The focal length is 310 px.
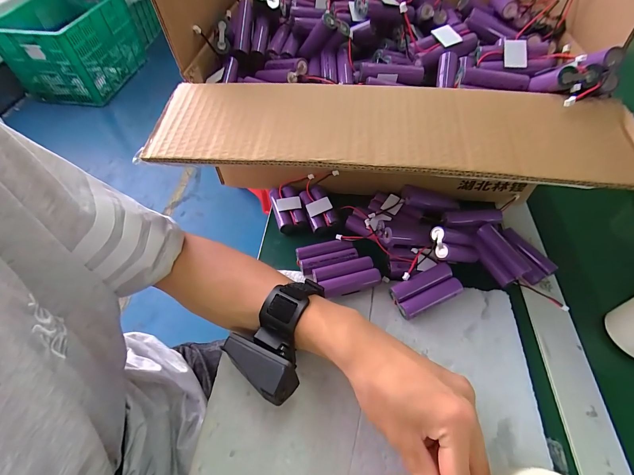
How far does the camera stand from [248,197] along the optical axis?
1.366 metres

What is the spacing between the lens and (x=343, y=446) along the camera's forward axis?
25.0 centimetres

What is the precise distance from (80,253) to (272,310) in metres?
0.152

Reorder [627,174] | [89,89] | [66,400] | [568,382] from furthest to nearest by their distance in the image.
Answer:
1. [89,89]
2. [568,382]
3. [627,174]
4. [66,400]

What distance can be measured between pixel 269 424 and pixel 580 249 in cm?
52.7

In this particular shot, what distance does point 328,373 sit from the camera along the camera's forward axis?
28.1 centimetres

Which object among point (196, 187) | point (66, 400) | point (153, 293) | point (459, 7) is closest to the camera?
point (66, 400)

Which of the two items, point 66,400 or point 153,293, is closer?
point 66,400

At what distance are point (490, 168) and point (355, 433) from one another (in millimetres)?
309

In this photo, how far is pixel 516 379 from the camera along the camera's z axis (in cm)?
27.7

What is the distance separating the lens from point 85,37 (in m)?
1.685

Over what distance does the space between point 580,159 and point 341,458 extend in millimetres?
307

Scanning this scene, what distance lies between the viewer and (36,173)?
207 millimetres

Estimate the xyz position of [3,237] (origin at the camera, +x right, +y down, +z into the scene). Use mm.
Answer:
(-199, 0, 196)

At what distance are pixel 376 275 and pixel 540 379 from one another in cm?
17.5

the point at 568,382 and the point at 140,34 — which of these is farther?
the point at 140,34

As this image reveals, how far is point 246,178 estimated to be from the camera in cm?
41.6

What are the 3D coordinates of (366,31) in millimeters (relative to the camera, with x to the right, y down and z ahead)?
(59, -246, 368)

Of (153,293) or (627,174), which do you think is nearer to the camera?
(627,174)

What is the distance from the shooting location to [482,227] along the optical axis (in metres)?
0.352

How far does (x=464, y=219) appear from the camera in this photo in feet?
1.190

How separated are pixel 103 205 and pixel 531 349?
1.341ft

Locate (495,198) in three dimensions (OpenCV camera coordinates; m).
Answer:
(0.233, -0.050, 0.401)
